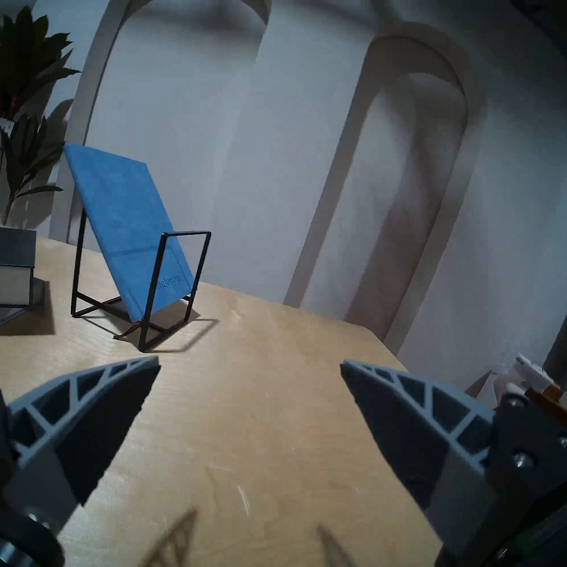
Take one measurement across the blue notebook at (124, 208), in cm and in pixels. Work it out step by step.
Physical size: about 21.5 cm
Endpoints: (99, 150), (166, 306)
Apparent size = sqrt((166 - 99)^2 + (306 - 150)^2) = 170 px
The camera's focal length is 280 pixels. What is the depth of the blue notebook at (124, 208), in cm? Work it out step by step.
Depth = focal length * physical size / apparent size = 280 * 21.5 / 170 = 35.4 cm
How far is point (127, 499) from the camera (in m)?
0.160
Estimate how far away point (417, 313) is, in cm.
153.9
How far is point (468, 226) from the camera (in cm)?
141.7
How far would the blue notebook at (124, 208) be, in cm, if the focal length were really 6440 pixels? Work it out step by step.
Depth = focal length * physical size / apparent size = 6440 * 21.5 / 170 = 814.5 cm
